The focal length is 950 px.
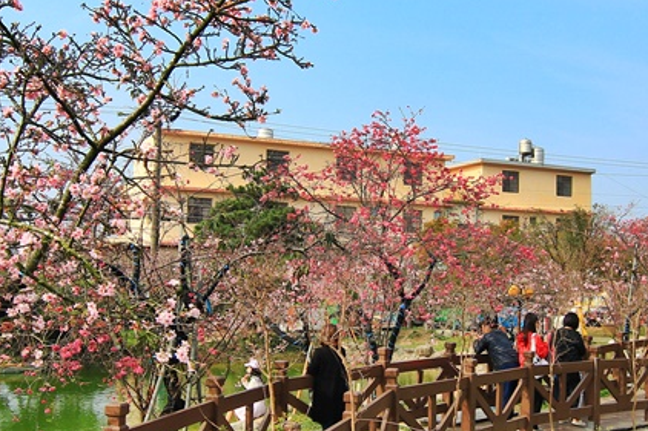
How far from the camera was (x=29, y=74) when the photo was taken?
6.50 m

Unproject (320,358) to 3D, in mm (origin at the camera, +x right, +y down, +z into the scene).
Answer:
(-32, 1381, 9124)

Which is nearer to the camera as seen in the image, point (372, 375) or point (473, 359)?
point (372, 375)

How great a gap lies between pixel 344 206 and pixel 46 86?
20398 millimetres

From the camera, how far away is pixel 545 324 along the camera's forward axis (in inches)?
1034

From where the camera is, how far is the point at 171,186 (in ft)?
45.0

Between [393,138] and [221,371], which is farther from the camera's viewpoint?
[221,371]

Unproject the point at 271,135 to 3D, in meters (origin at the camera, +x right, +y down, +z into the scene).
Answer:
(-2.60, -3.96, 47.48)

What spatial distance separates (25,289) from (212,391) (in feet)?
7.02

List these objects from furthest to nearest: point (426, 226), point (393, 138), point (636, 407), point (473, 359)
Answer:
1. point (426, 226)
2. point (393, 138)
3. point (636, 407)
4. point (473, 359)

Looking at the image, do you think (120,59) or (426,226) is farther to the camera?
(426,226)

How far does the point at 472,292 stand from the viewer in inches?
880

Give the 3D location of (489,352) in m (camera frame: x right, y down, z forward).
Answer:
(2.24, 1.85, 12.68)

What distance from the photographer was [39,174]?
7.04 meters

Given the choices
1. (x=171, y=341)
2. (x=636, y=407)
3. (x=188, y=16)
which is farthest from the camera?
(x=636, y=407)

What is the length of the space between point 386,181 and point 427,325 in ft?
36.7

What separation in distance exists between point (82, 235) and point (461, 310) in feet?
50.0

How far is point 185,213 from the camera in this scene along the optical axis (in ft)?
41.2

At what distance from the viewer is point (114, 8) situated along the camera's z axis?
695 centimetres

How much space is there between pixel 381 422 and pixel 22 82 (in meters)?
3.95

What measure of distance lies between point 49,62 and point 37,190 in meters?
1.04

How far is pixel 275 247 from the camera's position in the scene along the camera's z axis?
59.0 ft

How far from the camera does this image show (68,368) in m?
10.3
